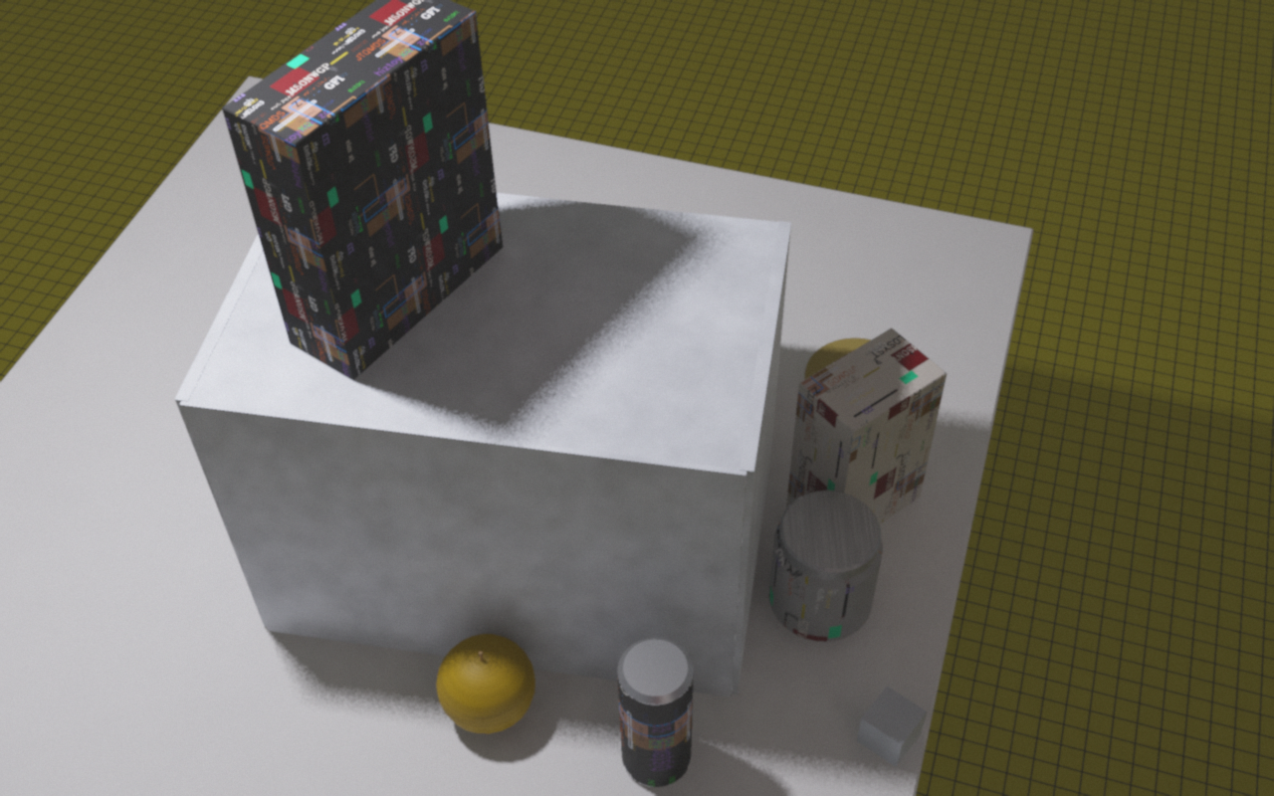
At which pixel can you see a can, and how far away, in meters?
(656, 710), 0.995 meters

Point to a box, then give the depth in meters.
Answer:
[868, 425], 1.109 meters

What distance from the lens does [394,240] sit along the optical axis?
94.7 centimetres

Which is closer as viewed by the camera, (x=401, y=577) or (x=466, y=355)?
(x=466, y=355)

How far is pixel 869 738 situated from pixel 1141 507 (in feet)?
3.52

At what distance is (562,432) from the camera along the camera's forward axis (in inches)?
37.31

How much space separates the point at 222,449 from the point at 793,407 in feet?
1.79

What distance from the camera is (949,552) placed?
1.22 meters

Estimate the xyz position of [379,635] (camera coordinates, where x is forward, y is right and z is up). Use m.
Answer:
(1.158, -0.206, -0.191)

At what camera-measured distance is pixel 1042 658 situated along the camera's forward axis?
1.87 meters

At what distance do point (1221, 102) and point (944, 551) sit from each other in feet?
5.69

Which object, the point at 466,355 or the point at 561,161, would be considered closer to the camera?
the point at 466,355

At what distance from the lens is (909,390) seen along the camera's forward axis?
3.696 feet

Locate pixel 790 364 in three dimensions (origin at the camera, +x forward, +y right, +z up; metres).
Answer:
(1.368, 0.146, 0.032)

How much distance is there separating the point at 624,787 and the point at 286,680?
0.942 ft

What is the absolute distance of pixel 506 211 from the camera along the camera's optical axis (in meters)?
1.09

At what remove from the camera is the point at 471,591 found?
108.4cm

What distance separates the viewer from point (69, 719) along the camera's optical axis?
1.13 m
